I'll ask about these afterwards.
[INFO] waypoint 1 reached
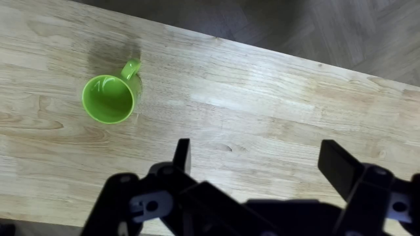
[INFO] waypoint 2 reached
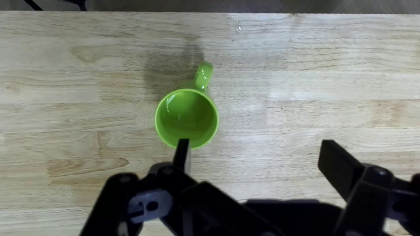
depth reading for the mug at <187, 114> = 0.405 m.
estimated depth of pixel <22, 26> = 0.358 m.
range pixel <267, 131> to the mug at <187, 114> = 0.147 m.
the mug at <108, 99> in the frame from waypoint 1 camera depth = 0.489 m.
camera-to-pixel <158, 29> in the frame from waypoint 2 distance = 0.369 m.
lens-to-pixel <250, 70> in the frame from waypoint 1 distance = 0.507 m.
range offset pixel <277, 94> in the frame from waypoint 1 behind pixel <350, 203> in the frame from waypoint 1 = 0.444 m.
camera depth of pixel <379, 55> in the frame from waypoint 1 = 1.256 m.
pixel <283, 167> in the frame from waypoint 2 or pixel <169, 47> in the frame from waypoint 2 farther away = Pixel <283, 167> in the frame from waypoint 2.
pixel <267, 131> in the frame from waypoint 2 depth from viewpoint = 0.432 m.
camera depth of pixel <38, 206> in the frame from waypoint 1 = 0.575 m.
